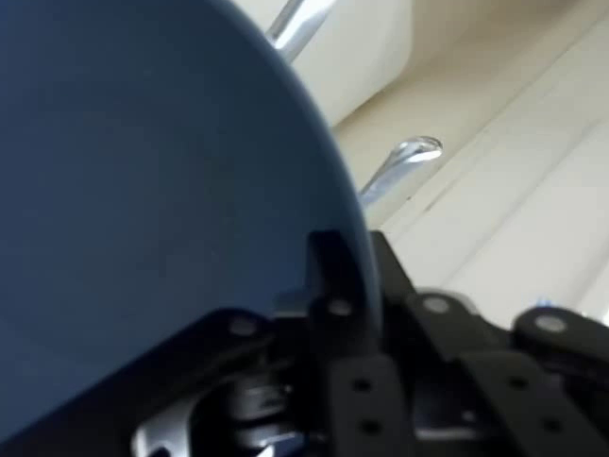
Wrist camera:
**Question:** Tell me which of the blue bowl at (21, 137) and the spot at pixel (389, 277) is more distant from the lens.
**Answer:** blue bowl at (21, 137)

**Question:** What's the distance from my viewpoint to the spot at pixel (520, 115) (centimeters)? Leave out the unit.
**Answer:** 68.1

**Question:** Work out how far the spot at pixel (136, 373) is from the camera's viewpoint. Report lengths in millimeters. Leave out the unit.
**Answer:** 106

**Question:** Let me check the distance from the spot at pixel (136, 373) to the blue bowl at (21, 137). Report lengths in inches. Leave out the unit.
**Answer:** 4.5

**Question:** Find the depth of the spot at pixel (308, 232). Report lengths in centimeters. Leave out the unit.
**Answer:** 17.8

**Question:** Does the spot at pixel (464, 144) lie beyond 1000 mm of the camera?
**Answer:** No.

